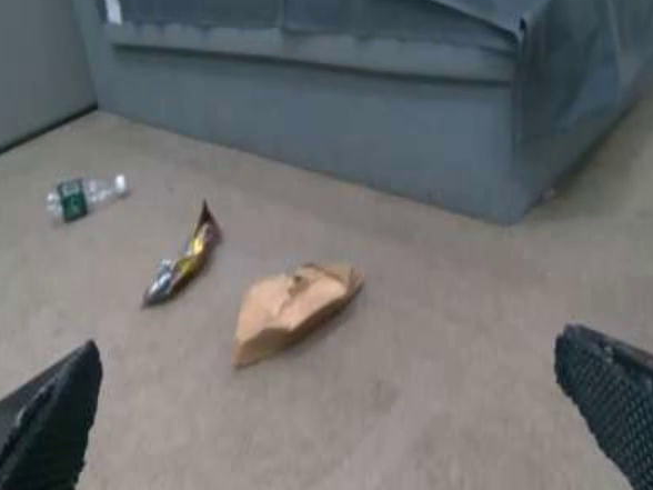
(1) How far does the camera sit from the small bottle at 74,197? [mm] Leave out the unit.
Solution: 1089
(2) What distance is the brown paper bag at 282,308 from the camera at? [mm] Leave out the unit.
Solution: 687
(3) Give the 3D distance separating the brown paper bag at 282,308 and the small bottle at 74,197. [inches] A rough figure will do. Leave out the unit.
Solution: 24
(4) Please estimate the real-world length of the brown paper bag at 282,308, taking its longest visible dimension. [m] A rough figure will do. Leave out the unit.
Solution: 0.18
